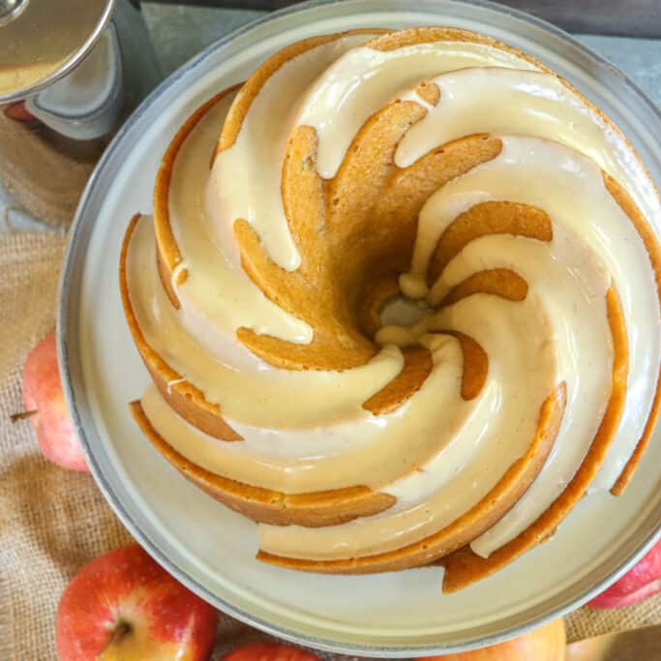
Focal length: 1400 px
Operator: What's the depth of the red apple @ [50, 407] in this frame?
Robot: 722 millimeters
